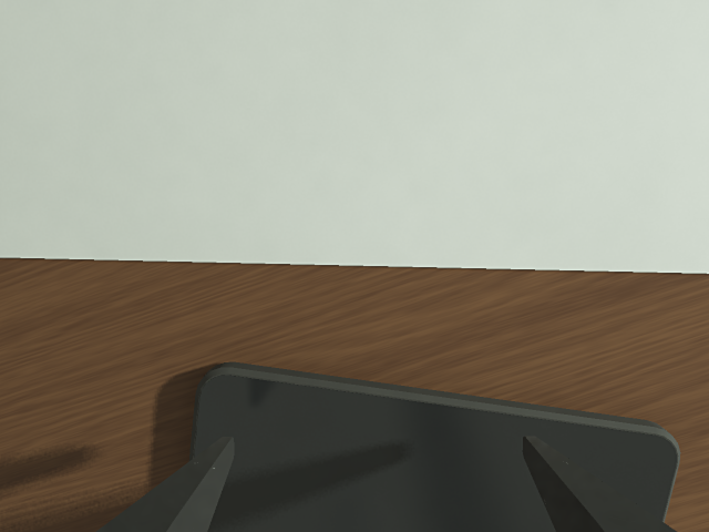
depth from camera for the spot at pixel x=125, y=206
Roughly 172 millimeters from the viewpoint.
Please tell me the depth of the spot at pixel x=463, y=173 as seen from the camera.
168 millimeters or so.
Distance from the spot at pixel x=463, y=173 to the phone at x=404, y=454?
Estimated: 90 millimeters.
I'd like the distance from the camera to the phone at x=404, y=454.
The phone at x=404, y=454 sits about 175 millimeters away.
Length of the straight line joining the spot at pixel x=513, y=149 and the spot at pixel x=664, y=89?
My estimate is 46 millimeters.
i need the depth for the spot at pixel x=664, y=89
The depth is 162 millimeters.
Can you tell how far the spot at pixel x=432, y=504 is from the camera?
Roughly 177 millimeters from the viewpoint.
